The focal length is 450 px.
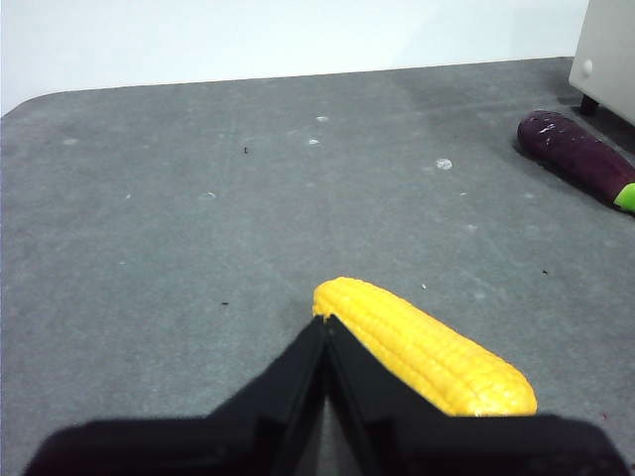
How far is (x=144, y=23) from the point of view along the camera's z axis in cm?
66.1

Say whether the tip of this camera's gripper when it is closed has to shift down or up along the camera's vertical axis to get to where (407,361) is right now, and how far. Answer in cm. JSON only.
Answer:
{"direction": "down", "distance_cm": 2.7}

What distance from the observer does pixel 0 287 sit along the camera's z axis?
32.4cm

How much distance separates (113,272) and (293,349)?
27.1 centimetres

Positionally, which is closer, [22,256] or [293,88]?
[22,256]

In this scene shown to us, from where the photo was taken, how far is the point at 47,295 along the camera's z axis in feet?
1.03

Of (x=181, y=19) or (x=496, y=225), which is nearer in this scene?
(x=496, y=225)

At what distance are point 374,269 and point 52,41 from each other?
63.4 centimetres

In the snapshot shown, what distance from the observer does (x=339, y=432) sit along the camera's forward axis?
11.0cm

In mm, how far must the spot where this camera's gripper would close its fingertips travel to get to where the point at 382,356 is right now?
102

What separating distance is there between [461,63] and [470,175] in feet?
1.26

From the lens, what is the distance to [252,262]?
334mm

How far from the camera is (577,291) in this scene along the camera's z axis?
0.964 feet

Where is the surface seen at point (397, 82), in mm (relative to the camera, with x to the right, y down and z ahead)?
(107, -231, 667)

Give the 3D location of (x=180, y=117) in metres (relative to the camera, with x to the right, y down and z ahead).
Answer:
(-0.188, -0.158, 0.587)

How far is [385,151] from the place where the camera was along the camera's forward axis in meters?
0.48

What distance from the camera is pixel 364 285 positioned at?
25.6 centimetres

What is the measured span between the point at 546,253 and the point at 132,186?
36.8 cm

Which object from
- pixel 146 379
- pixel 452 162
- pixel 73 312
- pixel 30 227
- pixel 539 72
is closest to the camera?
pixel 146 379

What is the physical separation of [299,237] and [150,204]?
150mm

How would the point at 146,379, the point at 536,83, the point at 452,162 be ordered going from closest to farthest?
the point at 146,379, the point at 452,162, the point at 536,83

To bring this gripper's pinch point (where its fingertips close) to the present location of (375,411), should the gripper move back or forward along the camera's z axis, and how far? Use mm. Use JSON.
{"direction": "back", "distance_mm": 44}

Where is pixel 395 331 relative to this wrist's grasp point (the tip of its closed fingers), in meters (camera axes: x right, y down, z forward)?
(0.033, 0.016, 0.096)

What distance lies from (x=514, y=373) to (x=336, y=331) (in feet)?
0.38

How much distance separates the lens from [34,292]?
31.8 centimetres

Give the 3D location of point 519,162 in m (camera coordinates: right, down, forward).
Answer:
(0.191, -0.075, 0.444)

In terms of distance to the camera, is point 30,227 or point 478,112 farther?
point 478,112
